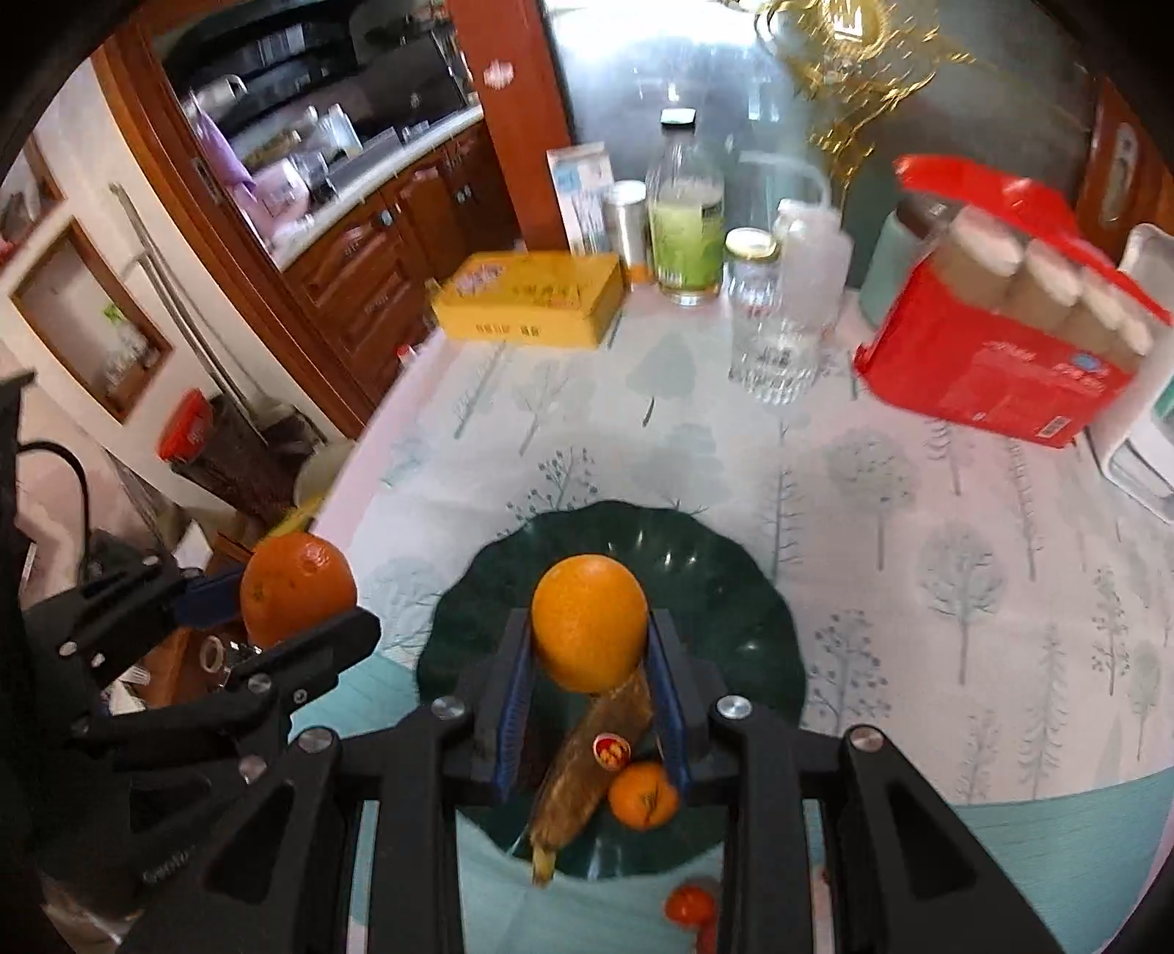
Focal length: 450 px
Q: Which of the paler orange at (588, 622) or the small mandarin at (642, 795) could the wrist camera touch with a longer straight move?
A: the small mandarin
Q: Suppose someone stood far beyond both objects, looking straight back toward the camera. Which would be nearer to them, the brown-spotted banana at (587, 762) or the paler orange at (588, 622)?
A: the brown-spotted banana
